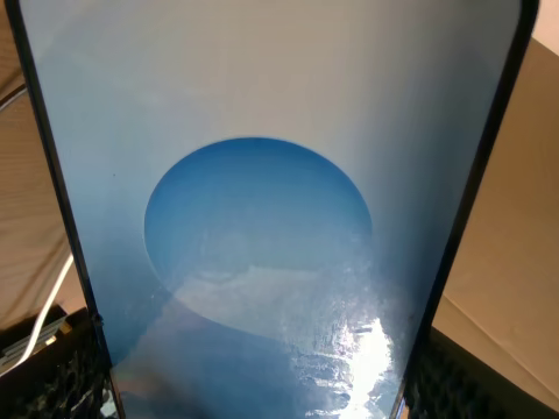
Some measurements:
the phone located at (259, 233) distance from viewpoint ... 7.3cm
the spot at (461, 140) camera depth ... 6.5cm
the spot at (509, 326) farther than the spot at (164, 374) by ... 59.6cm
